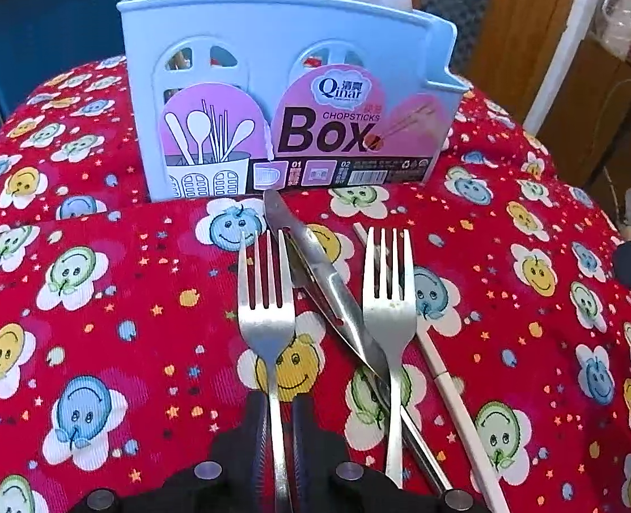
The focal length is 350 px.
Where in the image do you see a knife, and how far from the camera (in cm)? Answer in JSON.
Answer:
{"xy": [325, 281], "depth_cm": 15.3}

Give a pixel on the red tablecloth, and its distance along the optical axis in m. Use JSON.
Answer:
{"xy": [64, 321], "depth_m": 0.126}

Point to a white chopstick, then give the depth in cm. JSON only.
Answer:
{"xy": [460, 416], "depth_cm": 12.0}

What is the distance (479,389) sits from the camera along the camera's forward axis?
13.3 centimetres

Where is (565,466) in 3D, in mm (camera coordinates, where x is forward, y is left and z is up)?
(111, -122, -90)

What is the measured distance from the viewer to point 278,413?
0.374 ft

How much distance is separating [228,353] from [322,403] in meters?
0.042

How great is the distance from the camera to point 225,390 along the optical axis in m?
0.121

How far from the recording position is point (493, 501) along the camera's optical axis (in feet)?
0.321

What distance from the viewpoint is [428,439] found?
0.117 metres

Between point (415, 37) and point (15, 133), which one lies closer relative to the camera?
point (415, 37)

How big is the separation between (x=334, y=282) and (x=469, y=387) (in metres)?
0.075

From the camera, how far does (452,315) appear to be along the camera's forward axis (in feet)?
0.512

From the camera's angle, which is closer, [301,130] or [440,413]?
[440,413]

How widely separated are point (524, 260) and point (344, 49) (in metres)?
0.155

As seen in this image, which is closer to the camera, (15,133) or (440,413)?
(440,413)

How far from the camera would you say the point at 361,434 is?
0.382 feet

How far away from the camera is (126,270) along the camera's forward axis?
148 millimetres

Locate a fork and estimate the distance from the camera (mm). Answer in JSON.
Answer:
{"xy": [266, 315], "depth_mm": 140}

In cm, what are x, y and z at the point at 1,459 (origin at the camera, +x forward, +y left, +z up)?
(8.0, 12.7, -7.7)

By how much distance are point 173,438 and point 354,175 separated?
0.168 m
